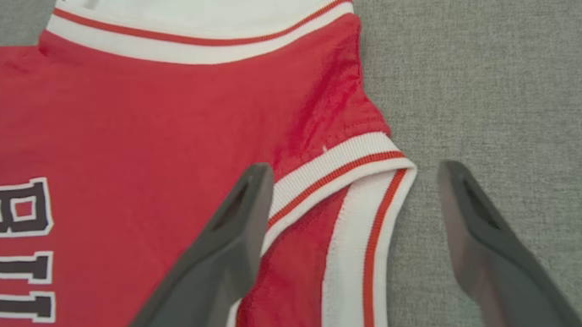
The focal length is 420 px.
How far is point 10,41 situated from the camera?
25.4 cm

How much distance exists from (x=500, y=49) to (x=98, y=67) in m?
0.186

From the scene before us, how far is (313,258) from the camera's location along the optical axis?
155 mm

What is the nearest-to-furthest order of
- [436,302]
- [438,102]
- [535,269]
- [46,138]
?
[535,269]
[436,302]
[438,102]
[46,138]

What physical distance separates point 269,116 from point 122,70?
7.8 centimetres

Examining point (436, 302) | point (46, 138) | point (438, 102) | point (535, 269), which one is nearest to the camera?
point (535, 269)

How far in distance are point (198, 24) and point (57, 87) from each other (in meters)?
0.074

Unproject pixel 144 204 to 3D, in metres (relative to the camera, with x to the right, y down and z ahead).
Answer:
(-0.060, 0.016, 0.181)

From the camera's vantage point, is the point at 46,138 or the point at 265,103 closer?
the point at 265,103

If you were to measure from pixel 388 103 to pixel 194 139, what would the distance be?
0.085m

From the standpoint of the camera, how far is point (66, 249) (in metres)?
0.184

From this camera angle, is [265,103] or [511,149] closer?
[511,149]

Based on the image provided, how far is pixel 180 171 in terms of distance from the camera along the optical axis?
181 millimetres

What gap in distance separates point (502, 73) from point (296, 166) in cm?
9.6

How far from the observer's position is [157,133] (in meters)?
0.189

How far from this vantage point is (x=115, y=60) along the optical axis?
0.204m

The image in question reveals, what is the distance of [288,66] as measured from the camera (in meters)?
0.182

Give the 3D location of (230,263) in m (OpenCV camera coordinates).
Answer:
(-0.011, 0.019, 0.081)

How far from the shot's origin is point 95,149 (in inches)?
7.66

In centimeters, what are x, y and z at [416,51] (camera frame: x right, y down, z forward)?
(5.7, -5.0, 18.1)

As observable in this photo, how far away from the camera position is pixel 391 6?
19.5cm

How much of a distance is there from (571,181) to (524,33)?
0.070 meters

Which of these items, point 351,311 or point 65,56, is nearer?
point 351,311
